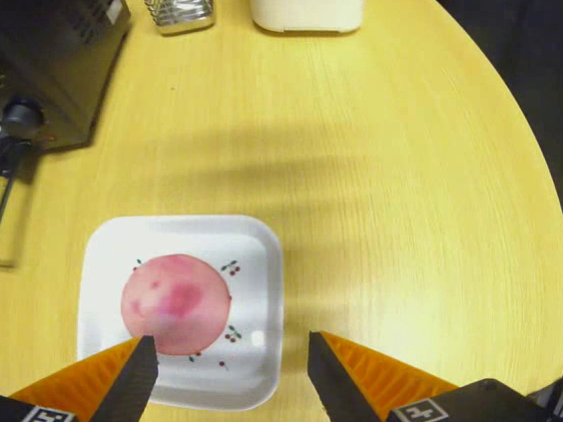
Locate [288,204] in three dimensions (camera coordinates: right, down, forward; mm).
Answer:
(6, -6, 254)

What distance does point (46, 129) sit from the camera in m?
0.232

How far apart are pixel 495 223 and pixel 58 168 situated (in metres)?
0.444

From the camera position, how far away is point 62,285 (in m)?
0.243

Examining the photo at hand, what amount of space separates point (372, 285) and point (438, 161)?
136mm

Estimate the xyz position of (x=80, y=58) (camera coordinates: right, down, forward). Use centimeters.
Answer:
(-19.4, -17.5, 23.7)

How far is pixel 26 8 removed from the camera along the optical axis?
0.136 m

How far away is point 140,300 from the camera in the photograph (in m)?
0.213

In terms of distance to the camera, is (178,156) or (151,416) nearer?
(151,416)

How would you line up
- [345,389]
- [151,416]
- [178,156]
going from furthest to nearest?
[178,156] > [151,416] > [345,389]

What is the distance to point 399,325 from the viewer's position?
21.3 cm

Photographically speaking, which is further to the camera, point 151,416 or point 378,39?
point 378,39

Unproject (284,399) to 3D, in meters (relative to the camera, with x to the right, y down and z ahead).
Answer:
(0.009, 0.161, 0.200)

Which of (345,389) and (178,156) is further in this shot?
(178,156)

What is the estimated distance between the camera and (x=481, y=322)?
0.208m

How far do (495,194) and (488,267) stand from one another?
0.076 meters

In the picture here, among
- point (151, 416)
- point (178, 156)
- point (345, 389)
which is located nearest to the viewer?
point (345, 389)

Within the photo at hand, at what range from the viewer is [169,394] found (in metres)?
0.191

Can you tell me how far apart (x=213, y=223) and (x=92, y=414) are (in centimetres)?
18.3

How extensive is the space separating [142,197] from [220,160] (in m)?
0.081

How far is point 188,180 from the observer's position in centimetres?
27.2

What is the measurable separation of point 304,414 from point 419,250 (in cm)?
16.7

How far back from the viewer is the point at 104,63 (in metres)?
0.286
